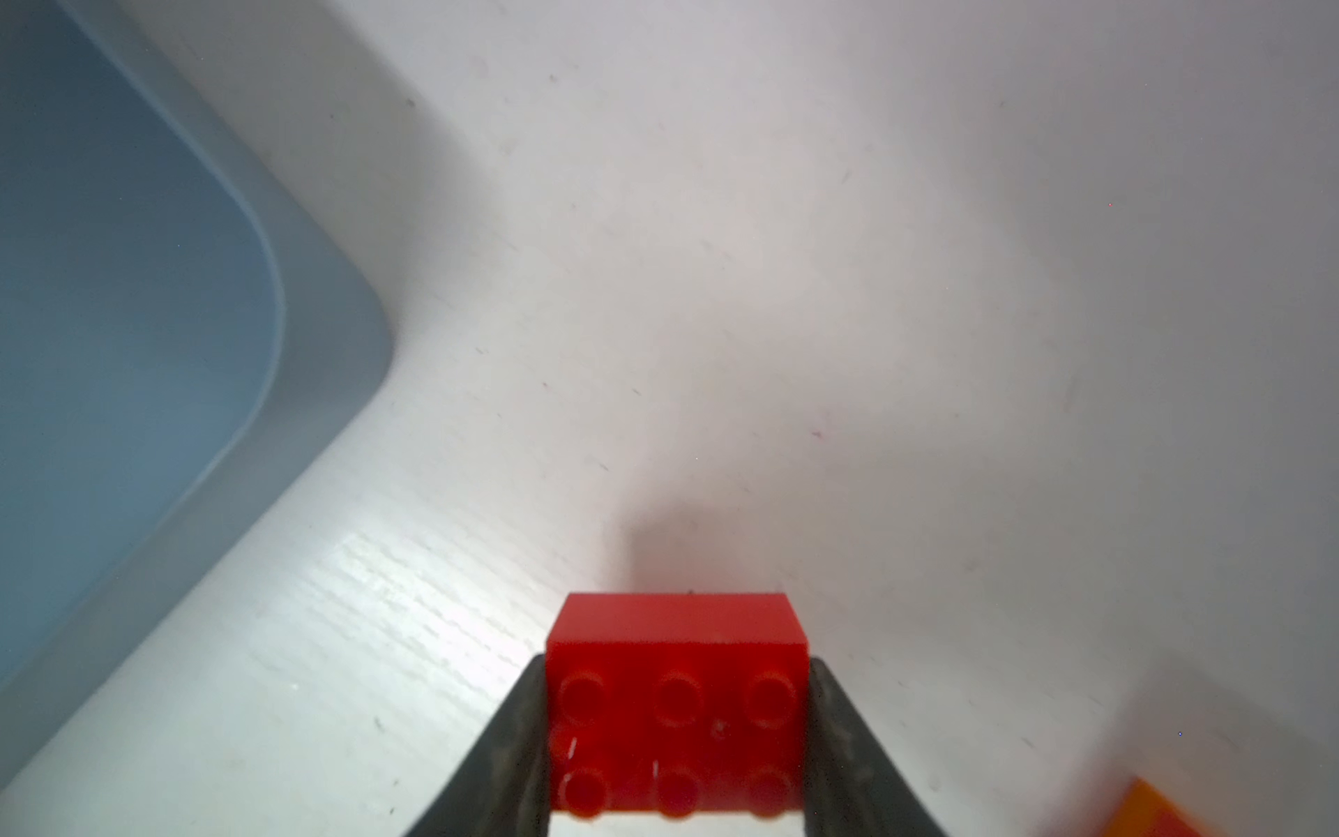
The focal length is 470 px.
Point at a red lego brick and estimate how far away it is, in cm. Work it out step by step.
Location: (676, 675)
Endpoints: (548, 705), (806, 705)
Apparent span = 806 − 548 = 258 px
Real span ≈ 4.4 cm
Distance = focal length × real span ÷ apparent span = 470 × 4.4 ÷ 258 = 8.0 cm
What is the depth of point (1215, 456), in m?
0.121
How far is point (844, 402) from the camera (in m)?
0.119
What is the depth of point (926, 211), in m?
0.117
